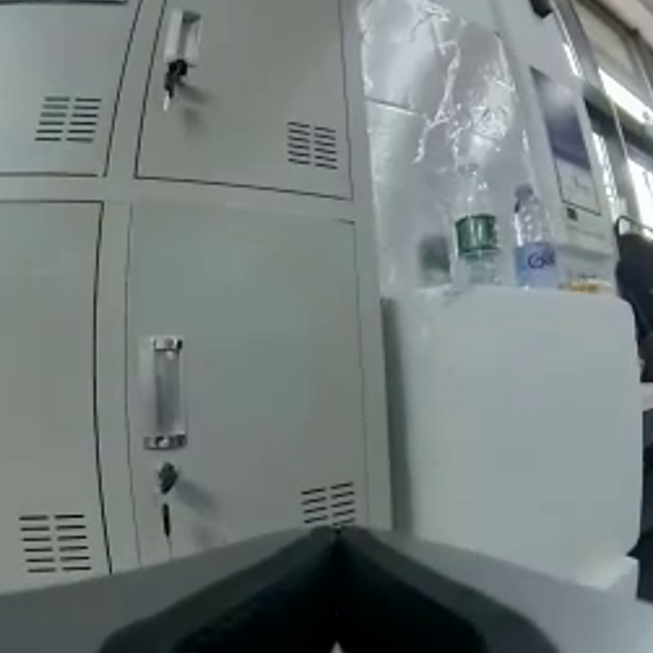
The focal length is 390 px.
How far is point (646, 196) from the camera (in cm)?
249.9
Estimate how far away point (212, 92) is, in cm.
42.5
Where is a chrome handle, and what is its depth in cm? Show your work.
Location: (159, 352)
Edge pixels: (160, 336), (164, 448)
Size in pixels = √((164 − 160)² + (448 − 336)²) = 112 px
Actual size ≈ 11.3 cm
Depth = focal length × actual size ÷ size in pixels = 390 × 11.3 ÷ 112 = 39.3 cm
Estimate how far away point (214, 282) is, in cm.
40.6
